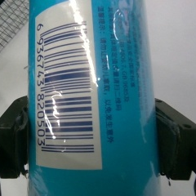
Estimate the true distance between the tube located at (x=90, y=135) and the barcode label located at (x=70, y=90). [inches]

Roughly 0.7in in a straight line.

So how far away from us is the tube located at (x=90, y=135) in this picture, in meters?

Its depth is about 0.064m.

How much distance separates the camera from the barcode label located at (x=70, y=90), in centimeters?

It's about 6.6cm away.

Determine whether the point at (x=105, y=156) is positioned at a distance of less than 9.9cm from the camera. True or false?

true

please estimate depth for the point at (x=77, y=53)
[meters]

The point at (x=77, y=53) sits about 0.067m away.

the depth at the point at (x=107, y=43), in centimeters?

Approximately 6.8cm.

